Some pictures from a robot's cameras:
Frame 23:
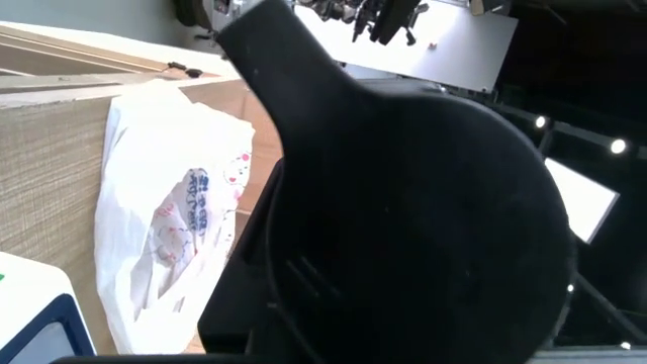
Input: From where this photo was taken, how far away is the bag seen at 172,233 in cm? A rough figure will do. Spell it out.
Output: Forty-six centimetres
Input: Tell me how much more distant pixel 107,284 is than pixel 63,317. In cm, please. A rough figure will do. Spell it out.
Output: Seven centimetres
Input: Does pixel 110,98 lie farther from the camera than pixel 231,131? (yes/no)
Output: No
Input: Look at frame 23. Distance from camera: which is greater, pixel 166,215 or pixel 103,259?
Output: Pixel 166,215
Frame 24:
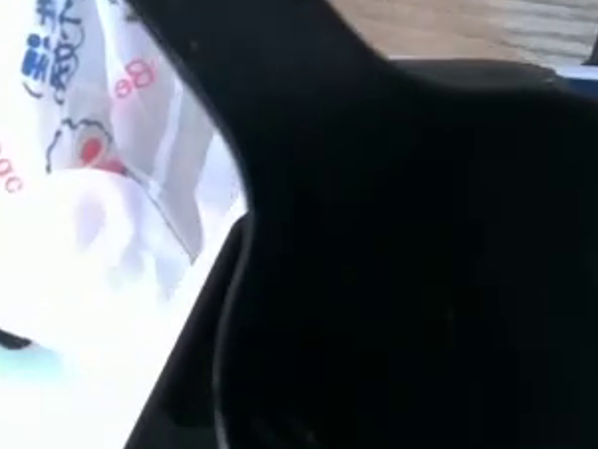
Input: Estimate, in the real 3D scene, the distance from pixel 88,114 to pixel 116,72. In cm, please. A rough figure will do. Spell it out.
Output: Five centimetres
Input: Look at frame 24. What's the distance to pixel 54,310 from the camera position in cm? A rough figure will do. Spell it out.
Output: Thirty-two centimetres
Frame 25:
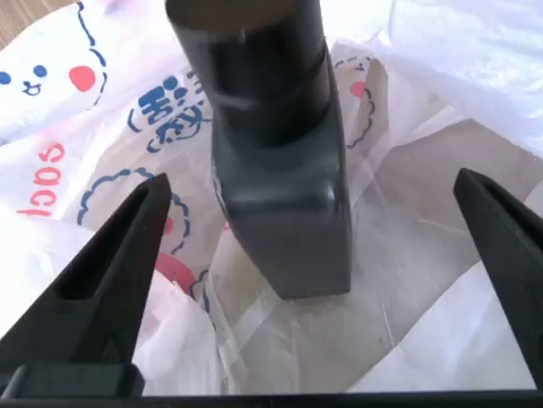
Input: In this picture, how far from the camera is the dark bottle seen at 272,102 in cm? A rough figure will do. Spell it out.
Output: Eight centimetres
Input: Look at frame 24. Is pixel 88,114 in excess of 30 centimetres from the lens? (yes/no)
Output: Yes
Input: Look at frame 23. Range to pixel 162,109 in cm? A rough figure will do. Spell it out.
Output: Thirty-two centimetres
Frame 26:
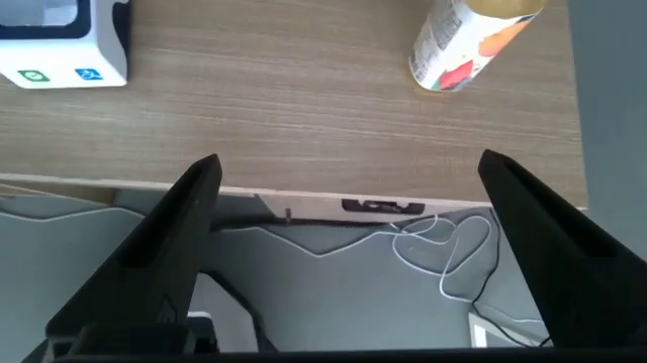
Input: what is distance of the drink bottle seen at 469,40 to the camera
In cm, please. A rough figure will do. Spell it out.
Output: Twenty-five centimetres
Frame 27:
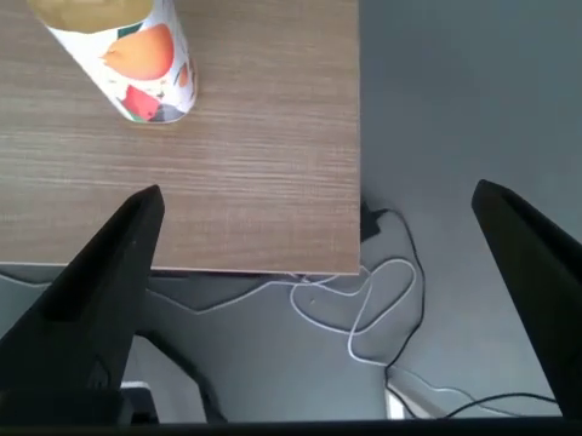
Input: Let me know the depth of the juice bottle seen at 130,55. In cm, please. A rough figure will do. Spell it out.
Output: Twenty-one centimetres
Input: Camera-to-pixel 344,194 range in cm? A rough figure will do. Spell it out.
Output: Thirty-three centimetres
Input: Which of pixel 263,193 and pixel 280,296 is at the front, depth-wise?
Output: Pixel 263,193
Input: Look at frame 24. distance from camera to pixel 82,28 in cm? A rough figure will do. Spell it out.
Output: Forty-one centimetres
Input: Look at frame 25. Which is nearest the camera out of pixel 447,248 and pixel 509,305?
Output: Pixel 509,305
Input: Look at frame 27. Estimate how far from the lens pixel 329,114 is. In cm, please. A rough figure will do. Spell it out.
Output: Thirty-four centimetres
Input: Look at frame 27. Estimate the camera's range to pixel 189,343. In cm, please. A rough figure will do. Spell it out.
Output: Ninety-nine centimetres
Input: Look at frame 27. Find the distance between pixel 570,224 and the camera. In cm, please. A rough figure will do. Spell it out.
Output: One hundred fifteen centimetres
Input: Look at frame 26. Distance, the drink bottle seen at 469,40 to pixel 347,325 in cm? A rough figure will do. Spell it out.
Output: Ninety-three centimetres
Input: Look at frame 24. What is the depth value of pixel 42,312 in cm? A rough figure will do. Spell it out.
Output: Thirty-two centimetres
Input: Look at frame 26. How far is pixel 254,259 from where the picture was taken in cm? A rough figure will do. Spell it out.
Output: One hundred centimetres
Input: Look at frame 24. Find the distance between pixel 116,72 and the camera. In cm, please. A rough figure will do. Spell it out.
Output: Thirty-seven centimetres
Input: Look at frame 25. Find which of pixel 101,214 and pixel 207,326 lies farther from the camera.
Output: Pixel 101,214
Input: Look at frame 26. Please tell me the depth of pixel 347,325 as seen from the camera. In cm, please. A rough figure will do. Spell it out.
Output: One hundred centimetres
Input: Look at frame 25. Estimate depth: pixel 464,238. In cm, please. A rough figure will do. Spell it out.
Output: Seventeen centimetres
